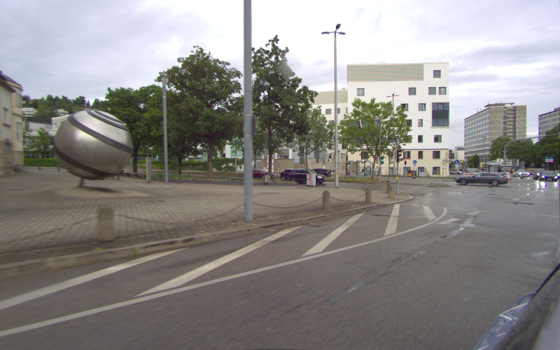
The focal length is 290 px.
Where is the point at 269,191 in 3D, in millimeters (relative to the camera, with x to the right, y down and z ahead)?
(-437, 1147, 17249)

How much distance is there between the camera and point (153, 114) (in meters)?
30.4

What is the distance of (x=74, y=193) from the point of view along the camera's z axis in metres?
11.8

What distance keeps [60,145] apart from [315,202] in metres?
10.6

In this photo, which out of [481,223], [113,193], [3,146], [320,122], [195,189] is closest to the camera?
[481,223]

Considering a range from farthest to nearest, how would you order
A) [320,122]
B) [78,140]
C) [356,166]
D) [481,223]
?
[356,166], [320,122], [78,140], [481,223]

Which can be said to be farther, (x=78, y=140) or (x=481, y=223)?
(x=78, y=140)

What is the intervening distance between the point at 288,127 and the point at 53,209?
19.2m

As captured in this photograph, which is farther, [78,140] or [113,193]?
[113,193]

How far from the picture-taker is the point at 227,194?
48.6 feet

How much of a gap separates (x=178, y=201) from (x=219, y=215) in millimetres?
3459

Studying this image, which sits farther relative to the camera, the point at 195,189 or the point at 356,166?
the point at 356,166

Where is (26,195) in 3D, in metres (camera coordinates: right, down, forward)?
(-9.82, 0.89, 11.39)

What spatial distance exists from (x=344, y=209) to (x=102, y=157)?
9976 millimetres

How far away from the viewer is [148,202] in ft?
35.2

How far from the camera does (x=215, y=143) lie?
3148 centimetres

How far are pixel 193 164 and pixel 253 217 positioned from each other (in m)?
59.2

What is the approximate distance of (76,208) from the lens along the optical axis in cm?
903

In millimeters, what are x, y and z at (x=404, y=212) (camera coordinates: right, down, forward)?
(5010, 1523, 11292)

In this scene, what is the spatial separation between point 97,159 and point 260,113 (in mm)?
17137

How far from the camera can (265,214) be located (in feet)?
28.5

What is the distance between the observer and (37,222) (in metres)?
7.02

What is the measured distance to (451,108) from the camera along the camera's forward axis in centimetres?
6926
